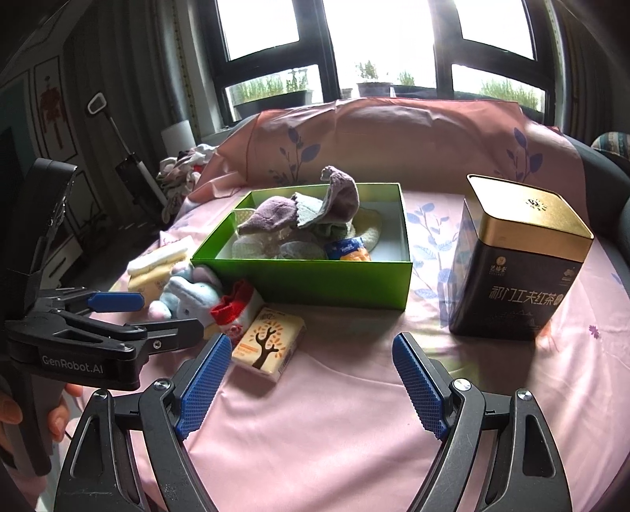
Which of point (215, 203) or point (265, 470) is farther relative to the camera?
point (215, 203)

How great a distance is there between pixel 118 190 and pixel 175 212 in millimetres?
1623

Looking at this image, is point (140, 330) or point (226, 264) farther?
point (226, 264)

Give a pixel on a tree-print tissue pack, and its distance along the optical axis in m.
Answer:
(270, 343), 0.233 m

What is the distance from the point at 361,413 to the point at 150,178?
1.489 metres

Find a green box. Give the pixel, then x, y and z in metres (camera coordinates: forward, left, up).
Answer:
(299, 284), at (0.274, 0.015, -0.016)

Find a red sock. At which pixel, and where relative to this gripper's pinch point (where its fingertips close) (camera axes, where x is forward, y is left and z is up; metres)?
(232, 307), offset (0.124, 0.088, -0.005)

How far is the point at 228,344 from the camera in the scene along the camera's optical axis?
0.114 metres

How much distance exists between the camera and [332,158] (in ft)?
1.882

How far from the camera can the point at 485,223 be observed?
14.9 centimetres

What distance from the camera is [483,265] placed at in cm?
16.5

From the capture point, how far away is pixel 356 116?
1.698 feet

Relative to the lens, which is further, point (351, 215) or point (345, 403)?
point (351, 215)

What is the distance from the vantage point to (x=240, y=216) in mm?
381

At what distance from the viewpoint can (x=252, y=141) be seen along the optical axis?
2.050 feet

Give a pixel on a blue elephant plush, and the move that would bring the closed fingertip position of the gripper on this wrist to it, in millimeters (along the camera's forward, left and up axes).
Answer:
(189, 295), offset (116, 138, 8)

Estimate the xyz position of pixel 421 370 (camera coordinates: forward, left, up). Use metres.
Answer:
(0.084, -0.043, -0.040)

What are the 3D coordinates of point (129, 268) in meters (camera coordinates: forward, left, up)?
(0.314, 0.298, 0.002)

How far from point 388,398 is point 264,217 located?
26.0 centimetres

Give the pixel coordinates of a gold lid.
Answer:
(533, 235)

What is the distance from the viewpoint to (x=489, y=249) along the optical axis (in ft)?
0.505

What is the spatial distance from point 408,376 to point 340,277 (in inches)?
6.52
